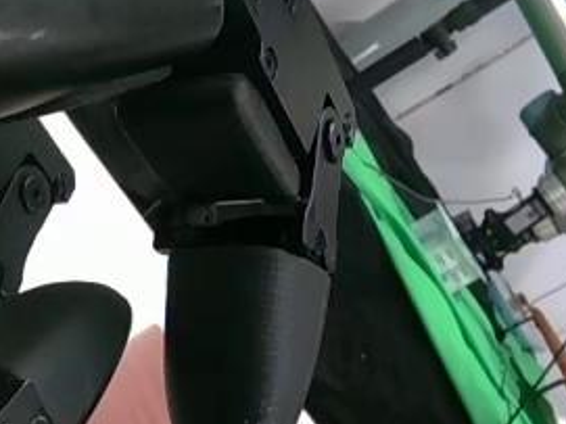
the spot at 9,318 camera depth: 12 cm
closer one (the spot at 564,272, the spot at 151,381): the spot at 151,381
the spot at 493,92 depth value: 189 cm
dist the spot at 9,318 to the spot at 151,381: 16 cm
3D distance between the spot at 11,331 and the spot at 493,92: 186 cm
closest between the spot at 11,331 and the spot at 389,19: the spot at 11,331
